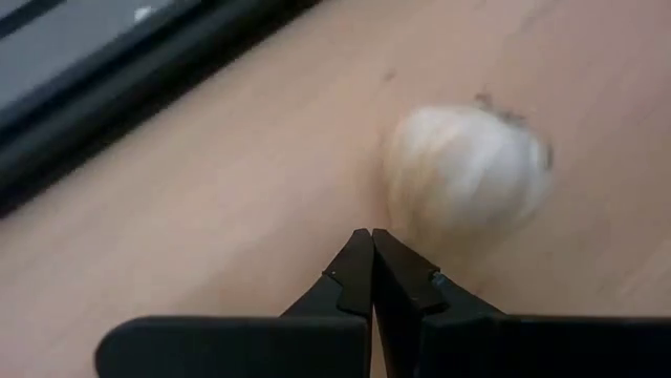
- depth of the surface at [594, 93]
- 5.1 in
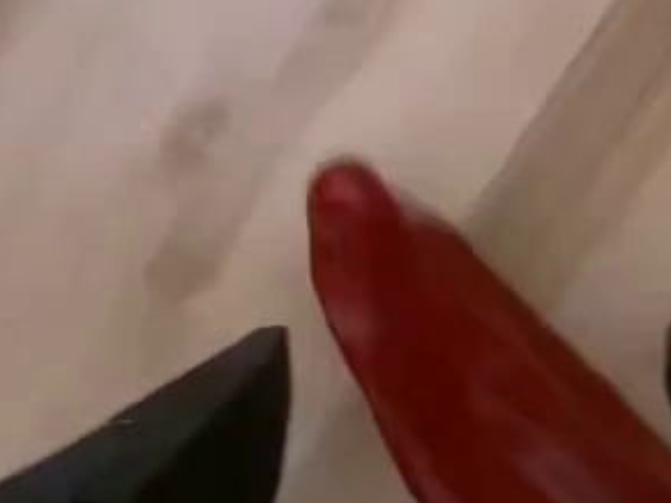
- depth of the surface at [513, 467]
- 4.8 in
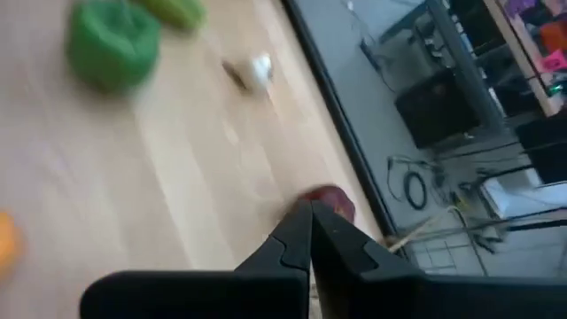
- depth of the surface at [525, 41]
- 79.3 in
